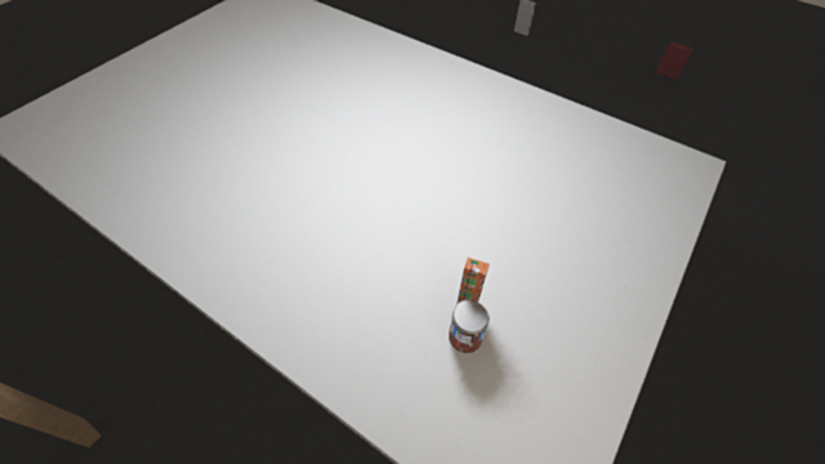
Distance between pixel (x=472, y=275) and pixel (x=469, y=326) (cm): 10
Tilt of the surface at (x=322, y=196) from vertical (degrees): 90
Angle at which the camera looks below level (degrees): 54
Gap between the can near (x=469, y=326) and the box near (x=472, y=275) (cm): 2
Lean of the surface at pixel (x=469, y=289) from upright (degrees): 0
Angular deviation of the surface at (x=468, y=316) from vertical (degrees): 90
